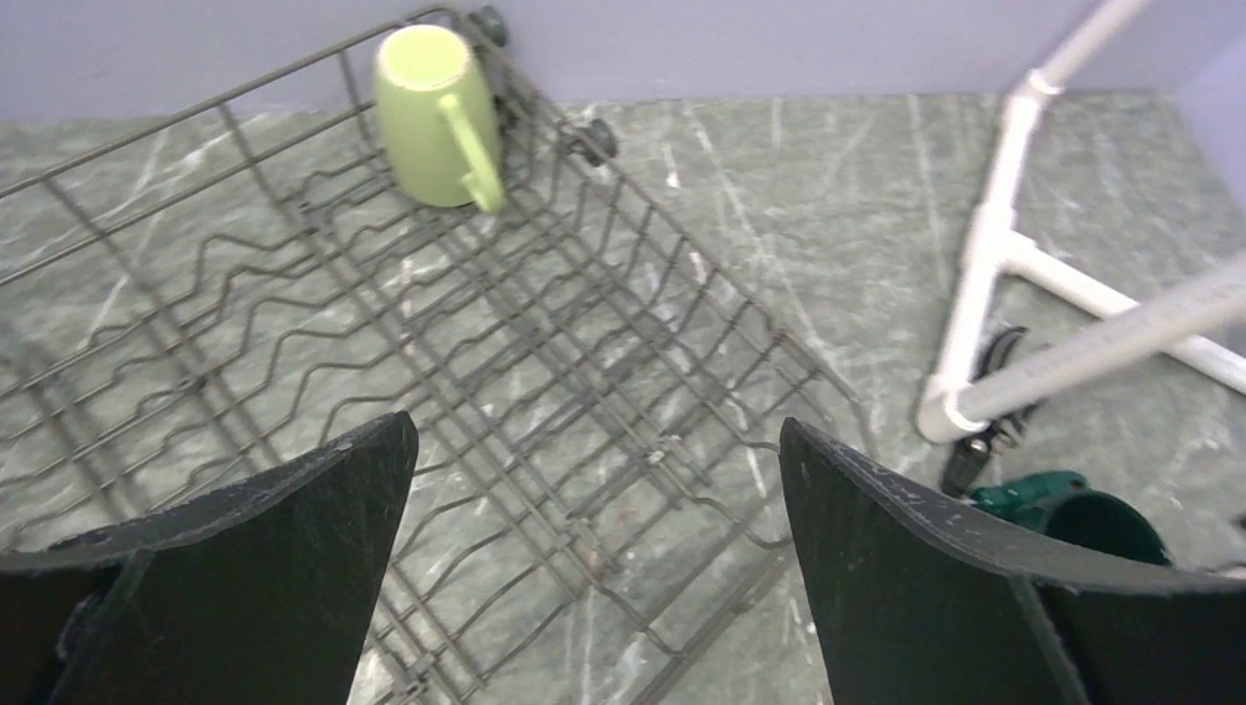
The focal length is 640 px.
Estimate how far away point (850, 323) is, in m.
0.510
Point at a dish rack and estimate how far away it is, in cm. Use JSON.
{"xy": [249, 304], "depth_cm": 43.1}
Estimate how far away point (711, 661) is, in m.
0.393
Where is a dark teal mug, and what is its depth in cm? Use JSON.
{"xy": [1049, 503], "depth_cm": 38.4}
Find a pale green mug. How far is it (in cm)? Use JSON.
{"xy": [434, 96], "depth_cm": 39.2}
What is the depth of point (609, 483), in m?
0.416
